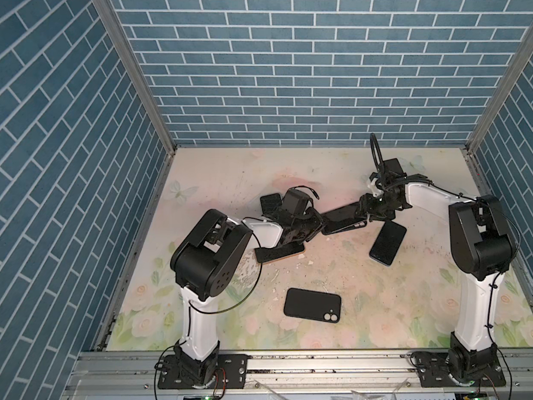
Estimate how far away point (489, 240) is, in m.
0.566
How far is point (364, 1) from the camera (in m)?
0.852
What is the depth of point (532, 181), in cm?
93.9
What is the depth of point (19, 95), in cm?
61.1
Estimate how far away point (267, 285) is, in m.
0.893
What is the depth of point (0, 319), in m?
0.571
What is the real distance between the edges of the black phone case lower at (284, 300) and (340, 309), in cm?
15.3
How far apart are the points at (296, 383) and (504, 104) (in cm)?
107.0
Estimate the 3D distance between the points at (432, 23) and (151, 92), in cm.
91.9
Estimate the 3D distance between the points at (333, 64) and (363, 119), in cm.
25.3
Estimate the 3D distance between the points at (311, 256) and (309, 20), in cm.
68.1
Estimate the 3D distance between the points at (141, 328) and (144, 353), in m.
0.062
